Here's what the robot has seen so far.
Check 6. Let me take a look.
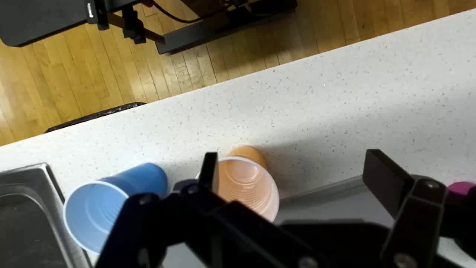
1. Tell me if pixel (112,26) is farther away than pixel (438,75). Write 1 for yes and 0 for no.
1
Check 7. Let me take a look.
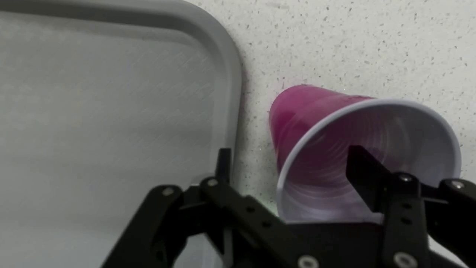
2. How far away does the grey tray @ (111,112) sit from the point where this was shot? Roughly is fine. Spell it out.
Twenty-two centimetres.
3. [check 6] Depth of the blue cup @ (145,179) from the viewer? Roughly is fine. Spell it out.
Thirty-five centimetres.
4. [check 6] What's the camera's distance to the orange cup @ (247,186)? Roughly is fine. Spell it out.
Thirty-nine centimetres.
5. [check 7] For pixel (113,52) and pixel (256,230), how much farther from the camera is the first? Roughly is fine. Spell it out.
Twelve centimetres.
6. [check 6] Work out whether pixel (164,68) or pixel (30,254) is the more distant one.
Pixel (164,68).
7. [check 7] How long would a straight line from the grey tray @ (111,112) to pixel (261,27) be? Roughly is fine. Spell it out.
Fourteen centimetres.
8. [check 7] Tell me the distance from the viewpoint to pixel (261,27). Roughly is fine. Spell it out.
Twenty-one centimetres.
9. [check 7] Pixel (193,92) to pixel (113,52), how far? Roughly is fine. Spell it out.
Seven centimetres.
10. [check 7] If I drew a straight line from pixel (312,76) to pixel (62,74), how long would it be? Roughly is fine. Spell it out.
Twenty centimetres.
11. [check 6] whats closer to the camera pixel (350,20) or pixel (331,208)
Pixel (331,208).
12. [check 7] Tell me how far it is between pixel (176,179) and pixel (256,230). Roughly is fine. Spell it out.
Eighteen centimetres.
